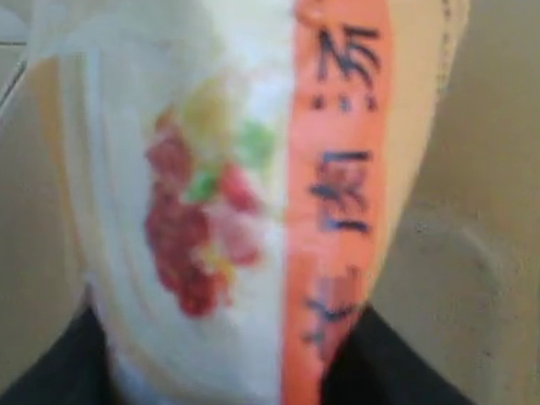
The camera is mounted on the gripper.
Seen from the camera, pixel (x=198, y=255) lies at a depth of 8.1 centimeters.
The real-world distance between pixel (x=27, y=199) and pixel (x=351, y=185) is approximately 18.1 centimeters.
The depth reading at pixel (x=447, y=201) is 30.8 centimeters.
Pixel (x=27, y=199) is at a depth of 24.0 centimeters.
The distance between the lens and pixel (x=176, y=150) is 7.9 centimeters.
